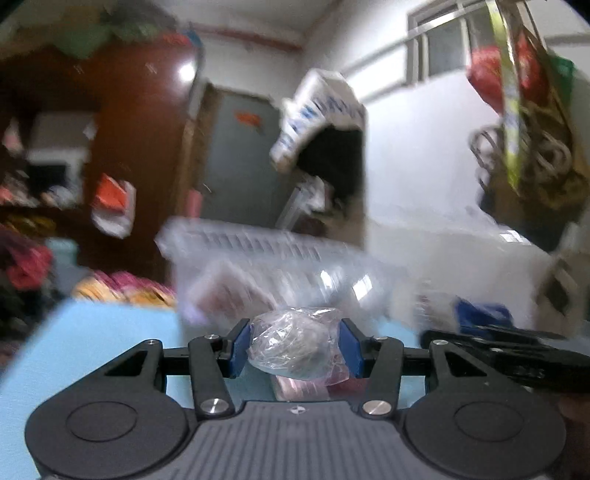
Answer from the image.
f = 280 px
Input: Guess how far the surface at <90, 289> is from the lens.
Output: around 928 millimeters
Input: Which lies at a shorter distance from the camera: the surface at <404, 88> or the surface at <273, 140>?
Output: the surface at <404, 88>
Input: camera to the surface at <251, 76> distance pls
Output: around 2570 millimeters
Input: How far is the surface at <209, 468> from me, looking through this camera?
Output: around 38 millimeters
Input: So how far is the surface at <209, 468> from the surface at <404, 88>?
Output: around 1493 millimeters
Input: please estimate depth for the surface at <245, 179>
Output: around 2636 millimeters
